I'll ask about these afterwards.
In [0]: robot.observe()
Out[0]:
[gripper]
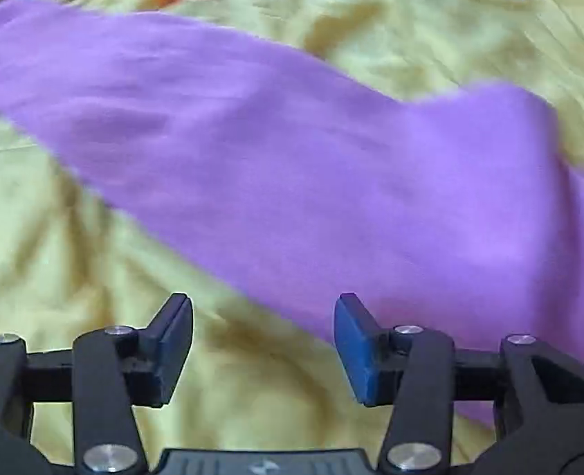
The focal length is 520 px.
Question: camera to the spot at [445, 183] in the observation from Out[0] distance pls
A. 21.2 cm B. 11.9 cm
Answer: A. 21.2 cm

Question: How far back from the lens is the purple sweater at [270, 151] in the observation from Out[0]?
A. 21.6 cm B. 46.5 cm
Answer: A. 21.6 cm

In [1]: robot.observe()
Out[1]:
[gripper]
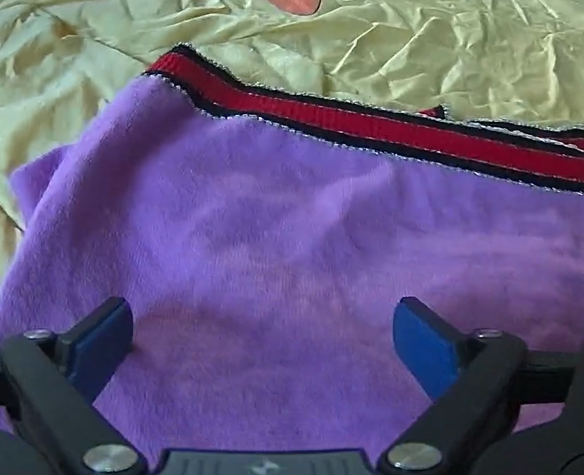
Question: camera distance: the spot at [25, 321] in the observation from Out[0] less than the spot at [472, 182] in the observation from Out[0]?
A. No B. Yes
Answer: B. Yes

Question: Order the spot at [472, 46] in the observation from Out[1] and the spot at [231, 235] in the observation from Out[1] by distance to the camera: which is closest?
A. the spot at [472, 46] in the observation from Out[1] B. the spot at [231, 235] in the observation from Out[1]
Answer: B. the spot at [231, 235] in the observation from Out[1]

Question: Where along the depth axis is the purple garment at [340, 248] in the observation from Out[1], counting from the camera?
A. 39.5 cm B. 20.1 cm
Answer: B. 20.1 cm

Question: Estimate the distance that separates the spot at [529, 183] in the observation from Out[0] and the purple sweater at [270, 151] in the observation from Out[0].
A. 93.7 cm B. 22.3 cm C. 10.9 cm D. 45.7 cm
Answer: C. 10.9 cm

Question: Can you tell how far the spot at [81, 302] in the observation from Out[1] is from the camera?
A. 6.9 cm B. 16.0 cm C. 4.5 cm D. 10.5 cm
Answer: B. 16.0 cm

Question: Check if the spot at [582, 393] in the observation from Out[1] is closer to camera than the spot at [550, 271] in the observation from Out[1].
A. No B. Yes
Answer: B. Yes

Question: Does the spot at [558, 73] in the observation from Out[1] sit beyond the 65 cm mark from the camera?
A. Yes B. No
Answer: B. No

